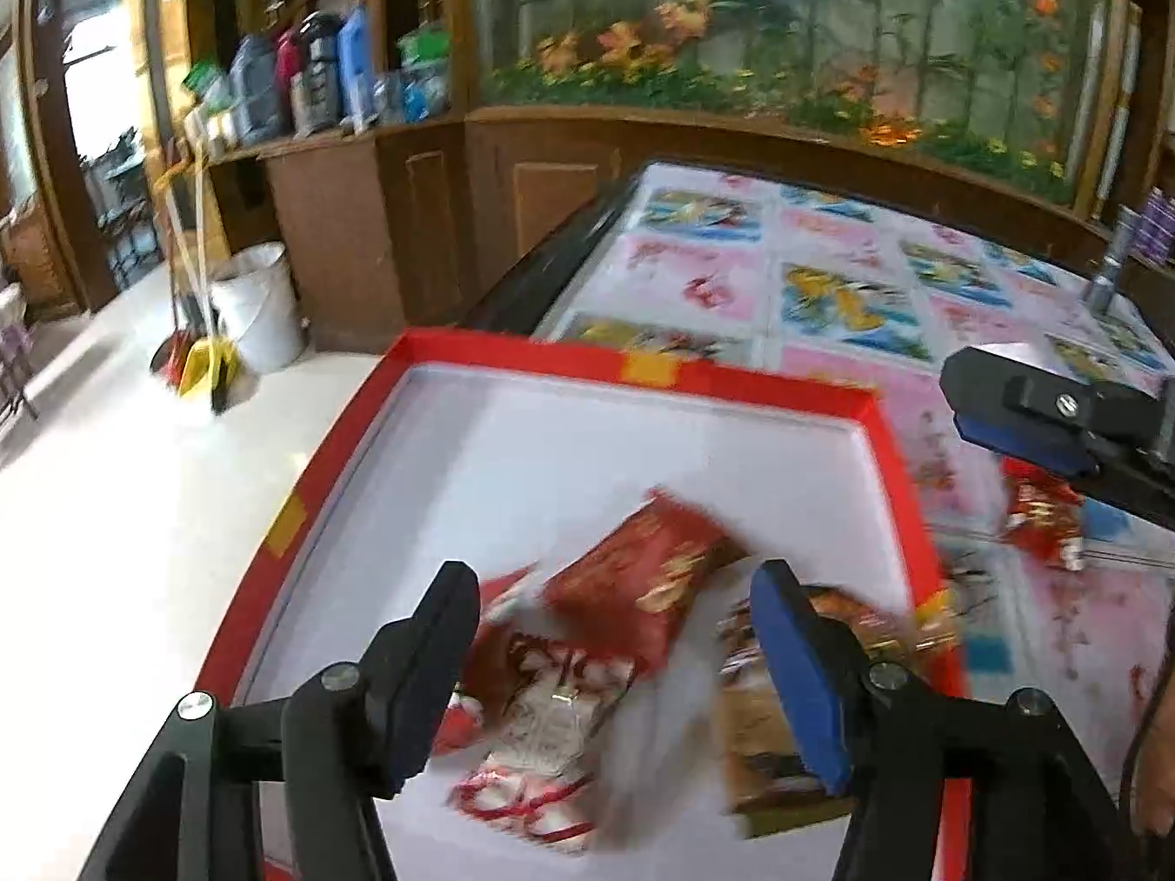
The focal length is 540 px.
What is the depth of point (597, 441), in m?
0.262
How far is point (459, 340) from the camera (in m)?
0.284
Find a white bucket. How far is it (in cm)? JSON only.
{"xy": [250, 290], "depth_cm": 139.7}
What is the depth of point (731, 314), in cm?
38.3
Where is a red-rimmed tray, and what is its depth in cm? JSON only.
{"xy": [497, 455], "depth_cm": 25.1}
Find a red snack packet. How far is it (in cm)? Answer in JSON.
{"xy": [623, 600], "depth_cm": 18.2}
